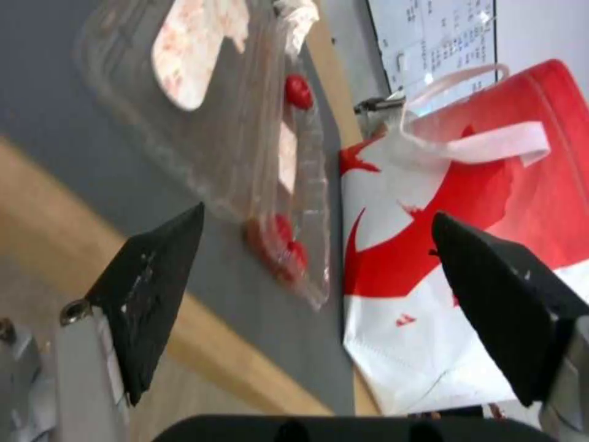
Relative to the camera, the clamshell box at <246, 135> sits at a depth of 0.24 meters.
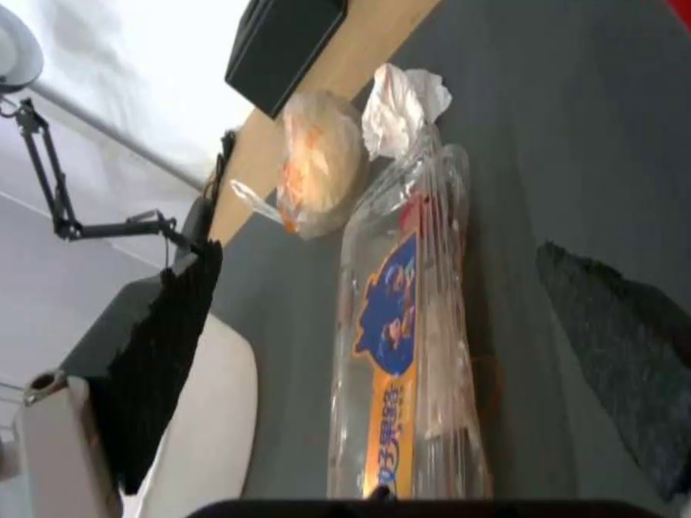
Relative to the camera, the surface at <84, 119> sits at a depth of 0.90 meters.
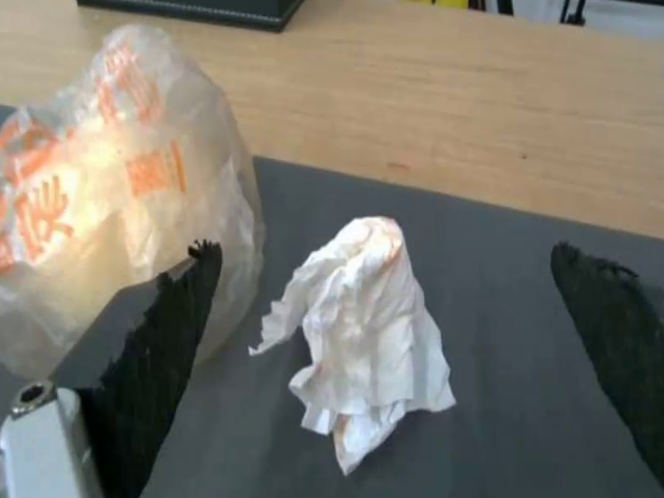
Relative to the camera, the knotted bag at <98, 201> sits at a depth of 0.12 meters.
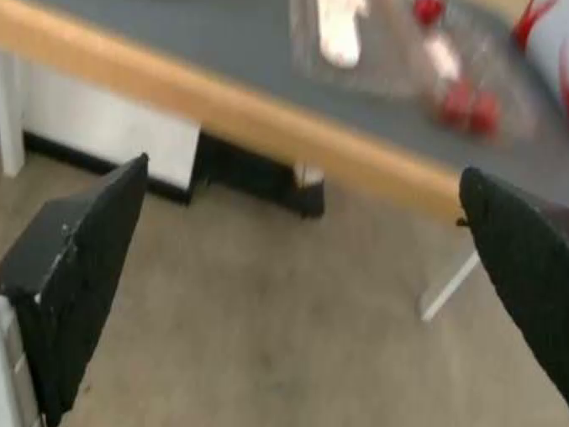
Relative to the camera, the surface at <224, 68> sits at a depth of 0.31 meters.
